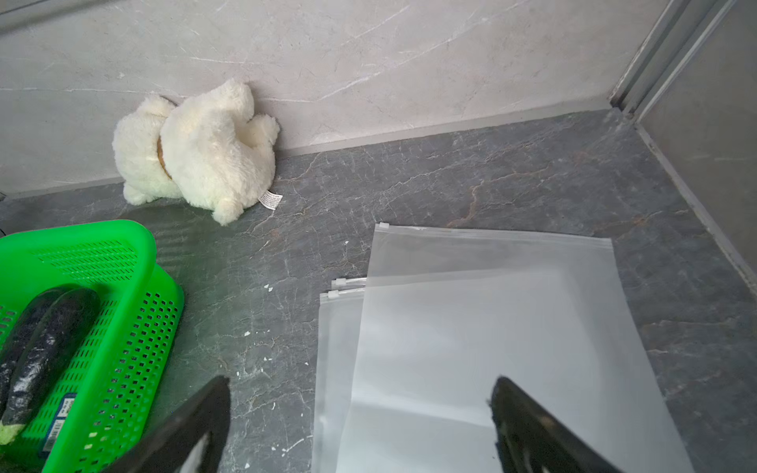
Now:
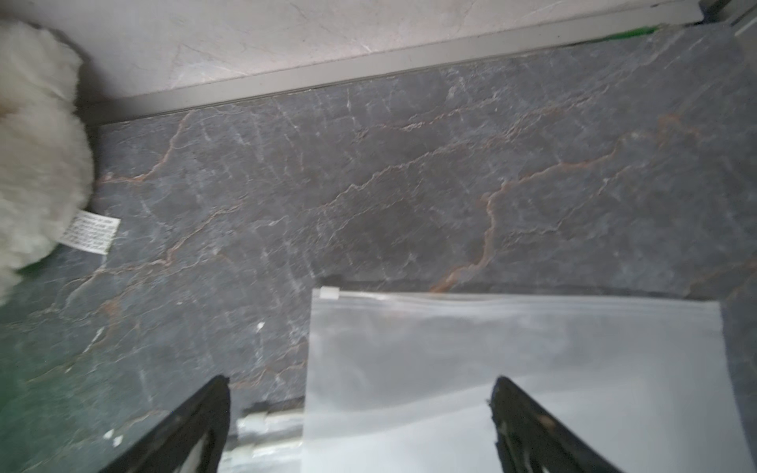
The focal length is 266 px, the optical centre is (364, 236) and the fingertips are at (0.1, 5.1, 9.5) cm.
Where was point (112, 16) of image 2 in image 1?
[298, 112]
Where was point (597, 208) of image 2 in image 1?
[536, 193]
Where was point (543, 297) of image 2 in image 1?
[503, 231]
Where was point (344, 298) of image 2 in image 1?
[391, 228]
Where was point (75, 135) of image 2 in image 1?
[272, 158]
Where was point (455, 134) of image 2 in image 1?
[456, 160]
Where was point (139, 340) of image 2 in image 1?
[286, 246]
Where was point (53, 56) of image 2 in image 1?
[273, 127]
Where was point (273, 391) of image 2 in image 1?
[350, 271]
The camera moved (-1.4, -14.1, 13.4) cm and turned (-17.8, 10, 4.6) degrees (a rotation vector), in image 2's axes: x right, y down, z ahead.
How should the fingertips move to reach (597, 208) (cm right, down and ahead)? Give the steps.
Same point in image 1: (536, 193)
Lens distortion: small
With the camera's turn undone = (536, 193) rotated by (17.8, -10, -4.6) degrees = (483, 97)
Disparity in x = 483 − 597 = -114 px
Pixels from centre = 483 − 364 = 119 px
Depth = (focal length × move right − pixels from centre × move ahead) / disparity = (266 × (-1.4) − 119 × 13.4) / (-114) = (-372.4 − 1594.6) / (-114) = -1967 / (-114) = 17.3 cm
Right of the camera = (x − centre x) × depth / focal length = (597 − 364) × 17.3 / 266 = 15.2 cm
Down from the camera = (y − centre y) × depth / focal length = (208 − 236) × 17.3 / 266 = -1.8 cm
Offset = (right, down, depth) − fingertips = (15.2, -1.8, 17.3) − (0.1, 5.1, 9.5) = (15.1, -6.9, 7.8) cm
Is that point where the fingertips would close? no
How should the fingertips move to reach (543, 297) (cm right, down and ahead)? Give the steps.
Same point in image 1: (503, 231)
Lens distortion: small
With the camera's turn undone = (503, 231) rotated by (17.8, -10, -4.6) degrees = (450, 139)
Disparity in y = 139 − 297 = -158 px
Pixels from centre = 139 − 236 = -97 px
Depth = (focal length × move down − pixels from centre × move ahead) / disparity = (266 × (-14.1) − (-97) × 13.4) / (-158) = (-3750.6 − (-1299.8)) / (-158) = -2450.8 / (-158) = 15.5 cm
Right of the camera ≈ 10.5 cm
Down from the camera ≈ 3.3 cm
Offset = (right, down, depth) − fingertips = (10.5, 3.3, 15.5) − (0.1, 5.1, 9.5) = (10.4, -1.8, 6.0) cm
Is that point where the fingertips would close? no
